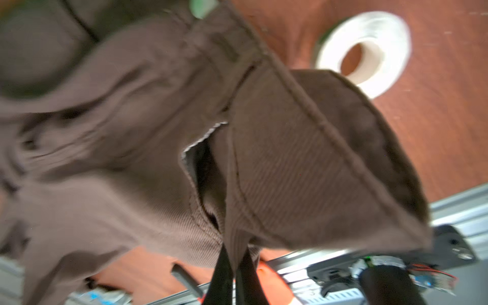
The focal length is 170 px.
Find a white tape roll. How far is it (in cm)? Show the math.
Pixel: (370, 52)
Edges: (334, 29), (404, 69)
Span in pixels = √((404 − 334)² + (69 − 29)²) = 81 px
Physical span ≈ 5.3 cm
Depth = focal length × physical span / span in pixels = 170 × 5.3 / 81 = 11.1 cm
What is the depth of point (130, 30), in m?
0.132
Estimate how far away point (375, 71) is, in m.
0.117
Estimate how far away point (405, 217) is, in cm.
5.8
